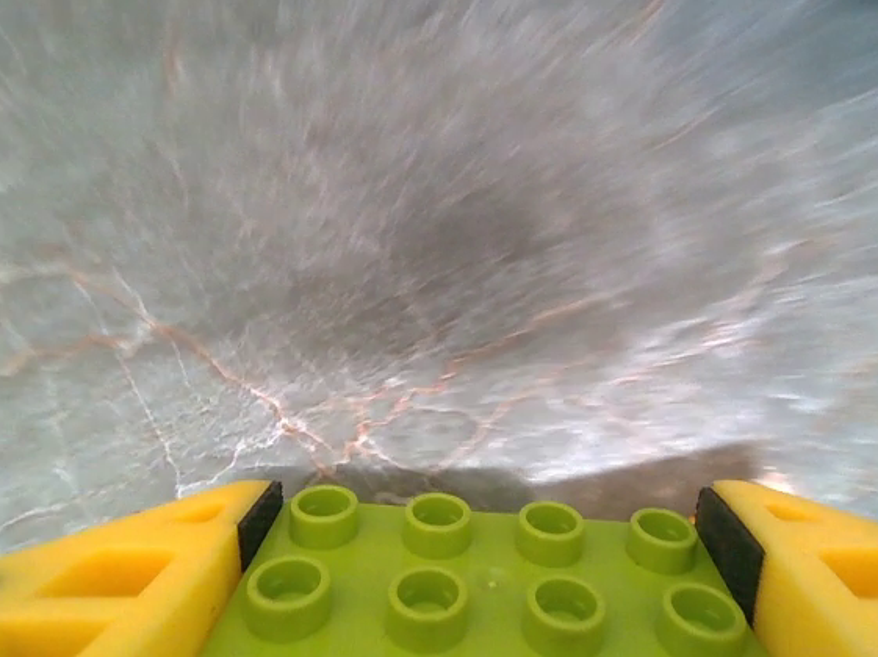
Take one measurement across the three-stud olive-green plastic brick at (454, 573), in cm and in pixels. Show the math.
True size ≈ 6.3 cm
Opposite edges: (246, 573), (716, 573)
Size in the image = 716 − 246 = 470 px
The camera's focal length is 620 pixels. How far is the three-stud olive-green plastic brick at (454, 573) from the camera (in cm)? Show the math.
Distance from the camera = focal length × true size / size in the image = 620 × 6.3 / 470 = 8.3 cm
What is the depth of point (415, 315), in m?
0.14
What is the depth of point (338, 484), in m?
0.14
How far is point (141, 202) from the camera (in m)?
0.13
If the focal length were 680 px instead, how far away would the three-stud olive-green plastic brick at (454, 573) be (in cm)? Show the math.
Distance from the camera = focal length × true size / size in the image = 680 × 6.3 / 470 = 9.1 cm
